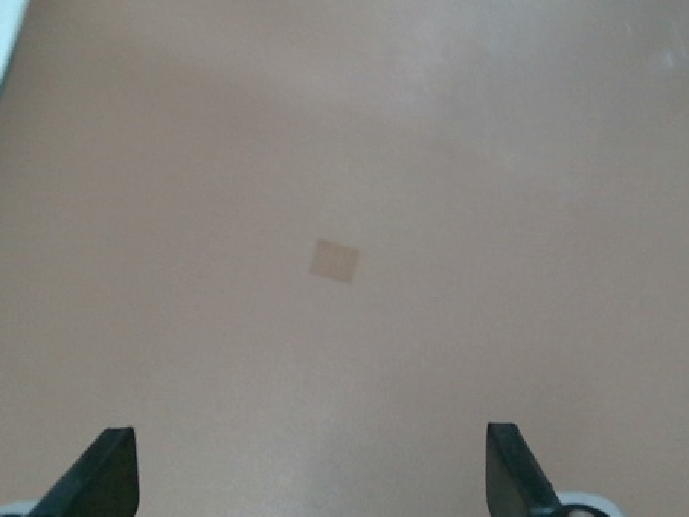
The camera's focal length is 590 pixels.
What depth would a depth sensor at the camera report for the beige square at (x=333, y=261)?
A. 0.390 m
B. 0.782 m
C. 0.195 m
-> A
